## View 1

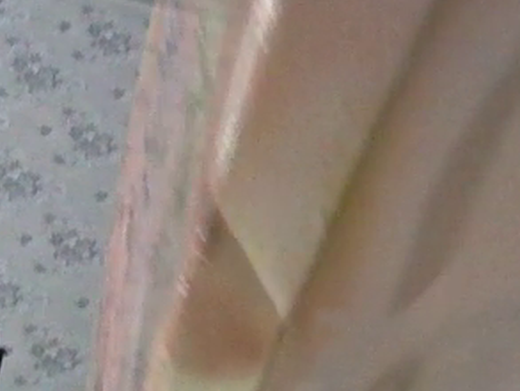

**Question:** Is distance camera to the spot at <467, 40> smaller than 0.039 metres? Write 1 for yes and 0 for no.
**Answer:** 0

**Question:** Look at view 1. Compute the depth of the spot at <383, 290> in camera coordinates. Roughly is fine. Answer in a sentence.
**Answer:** Along the camera's viewing axis, the spot at <383, 290> is 0.09 metres out.

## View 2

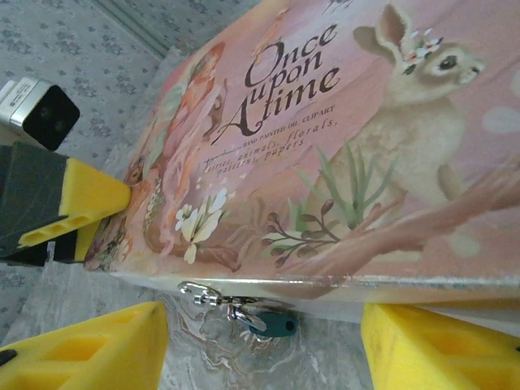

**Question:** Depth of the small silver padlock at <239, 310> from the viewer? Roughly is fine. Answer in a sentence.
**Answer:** Along the camera's viewing axis, the small silver padlock at <239, 310> is 0.15 metres out.

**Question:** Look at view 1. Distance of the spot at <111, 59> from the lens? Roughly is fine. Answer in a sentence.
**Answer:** Looking through the camera, the spot at <111, 59> is about 0.82 metres away.

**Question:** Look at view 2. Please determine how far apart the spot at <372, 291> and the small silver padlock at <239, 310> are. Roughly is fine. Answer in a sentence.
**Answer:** Between the spot at <372, 291> and the small silver padlock at <239, 310>, the distance is 0.09 metres.

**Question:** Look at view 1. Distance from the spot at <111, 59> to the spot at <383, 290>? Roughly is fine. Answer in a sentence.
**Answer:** From the spot at <383, 290> to the spot at <111, 59> it is 0.77 metres.

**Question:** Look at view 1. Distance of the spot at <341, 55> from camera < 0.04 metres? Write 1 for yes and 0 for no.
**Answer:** 0

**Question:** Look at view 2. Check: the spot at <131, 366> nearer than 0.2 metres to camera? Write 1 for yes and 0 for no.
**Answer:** 1

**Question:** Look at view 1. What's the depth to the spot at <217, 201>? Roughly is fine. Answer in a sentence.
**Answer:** The z-distance from the camera to the spot at <217, 201> is 0.08 metres.

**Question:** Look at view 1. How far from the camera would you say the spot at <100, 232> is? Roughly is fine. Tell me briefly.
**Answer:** The depth of the spot at <100, 232> is 0.79 metres.

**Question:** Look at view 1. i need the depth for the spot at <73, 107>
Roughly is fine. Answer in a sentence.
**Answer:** The distance between the lens and the spot at <73, 107> is 0.80 metres.

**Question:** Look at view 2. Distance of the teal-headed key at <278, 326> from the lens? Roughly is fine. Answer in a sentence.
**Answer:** The image puts the teal-headed key at <278, 326> at a depth of 0.16 metres.

